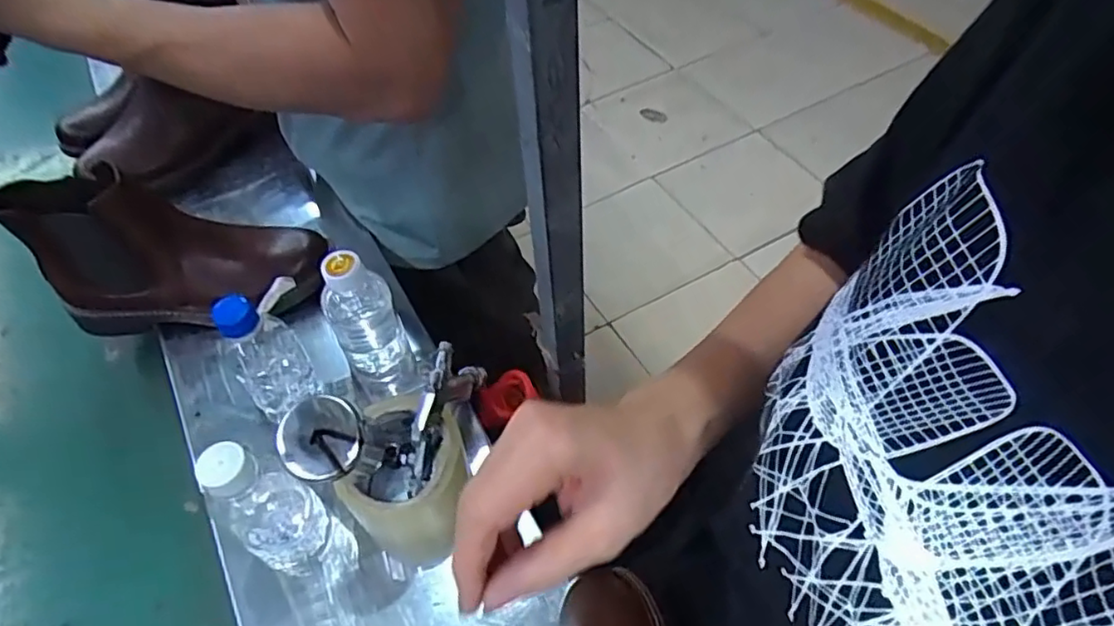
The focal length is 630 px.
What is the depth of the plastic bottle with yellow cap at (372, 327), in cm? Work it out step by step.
Edge pixels: (337, 250), (393, 397)
True span ≈ 14.8 cm
Span in the image = √((393 − 337)² + (397 − 250)²) = 157 px
Depth = focal length × true span ÷ span in the image = 630 × 14.8 ÷ 157 = 59.4 cm
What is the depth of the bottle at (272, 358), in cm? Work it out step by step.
Edge pixels: (230, 294), (296, 404)
True span ≈ 11.4 cm
Span in the image = √((296 − 230)² + (404 − 294)²) = 128 px
Depth = focal length × true span ÷ span in the image = 630 × 11.4 ÷ 128 = 56.1 cm
